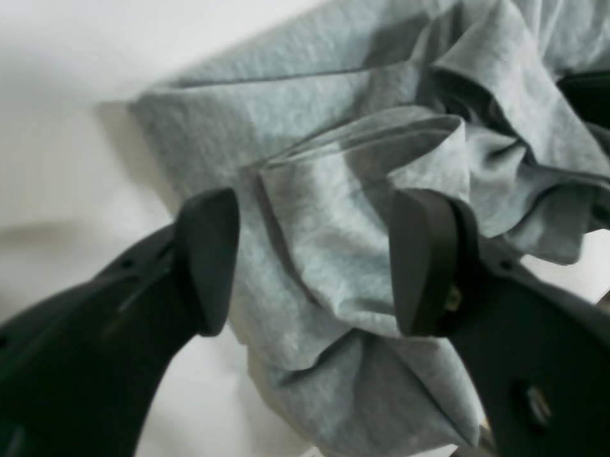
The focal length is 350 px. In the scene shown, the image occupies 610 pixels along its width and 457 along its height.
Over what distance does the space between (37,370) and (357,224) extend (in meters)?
0.118

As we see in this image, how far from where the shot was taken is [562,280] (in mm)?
295

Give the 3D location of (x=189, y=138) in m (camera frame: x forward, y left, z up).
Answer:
(0.130, 0.043, 0.033)

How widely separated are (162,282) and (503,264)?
0.077 metres

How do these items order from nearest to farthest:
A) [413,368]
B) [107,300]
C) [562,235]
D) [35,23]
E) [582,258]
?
[107,300] → [35,23] → [413,368] → [562,235] → [582,258]

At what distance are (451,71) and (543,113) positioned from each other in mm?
71

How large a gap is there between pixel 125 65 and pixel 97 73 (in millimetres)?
10

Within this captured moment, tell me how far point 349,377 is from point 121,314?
13.4cm

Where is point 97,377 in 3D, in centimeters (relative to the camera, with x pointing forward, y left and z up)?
(6.4, 3.7, -2.7)

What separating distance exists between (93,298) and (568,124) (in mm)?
240

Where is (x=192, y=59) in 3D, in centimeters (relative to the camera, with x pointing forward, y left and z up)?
(14.0, 4.4, 6.7)

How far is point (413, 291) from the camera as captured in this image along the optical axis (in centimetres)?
8.8

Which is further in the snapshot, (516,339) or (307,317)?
(307,317)

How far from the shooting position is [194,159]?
0.436 ft

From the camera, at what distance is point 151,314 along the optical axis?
0.249 feet

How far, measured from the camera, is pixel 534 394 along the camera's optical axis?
0.063m

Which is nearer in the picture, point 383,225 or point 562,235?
point 383,225

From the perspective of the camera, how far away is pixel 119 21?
12.9 centimetres

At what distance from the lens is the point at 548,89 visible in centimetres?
17.9

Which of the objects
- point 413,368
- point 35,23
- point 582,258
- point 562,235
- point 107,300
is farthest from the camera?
point 582,258

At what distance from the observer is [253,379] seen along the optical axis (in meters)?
0.175

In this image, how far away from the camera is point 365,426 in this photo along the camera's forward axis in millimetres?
167

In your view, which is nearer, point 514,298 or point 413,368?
point 514,298
